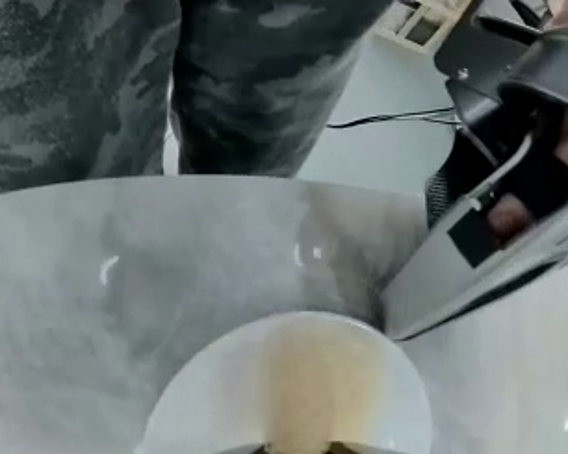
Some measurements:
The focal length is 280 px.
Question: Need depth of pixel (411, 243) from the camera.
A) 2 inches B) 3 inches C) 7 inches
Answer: C

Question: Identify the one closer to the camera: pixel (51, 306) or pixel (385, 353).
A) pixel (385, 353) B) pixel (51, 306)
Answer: B

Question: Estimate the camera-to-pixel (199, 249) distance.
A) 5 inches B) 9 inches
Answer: A

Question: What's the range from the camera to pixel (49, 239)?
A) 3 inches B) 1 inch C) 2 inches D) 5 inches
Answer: D

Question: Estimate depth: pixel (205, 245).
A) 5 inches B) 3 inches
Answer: A

